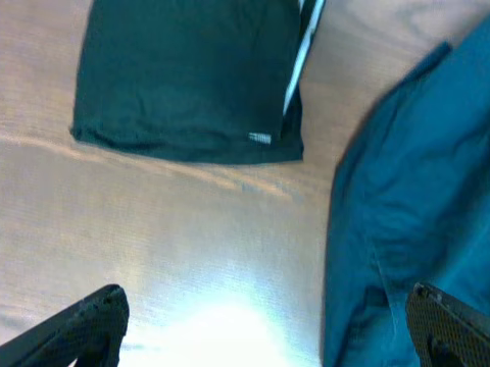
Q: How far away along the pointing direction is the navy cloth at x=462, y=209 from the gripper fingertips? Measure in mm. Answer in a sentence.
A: The navy cloth at x=462, y=209 lies ahead of the gripper tips, along the gripper axis, by 244mm.
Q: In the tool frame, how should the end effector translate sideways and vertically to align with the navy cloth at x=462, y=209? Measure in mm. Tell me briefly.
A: Move the gripper 214mm right and 113mm down.
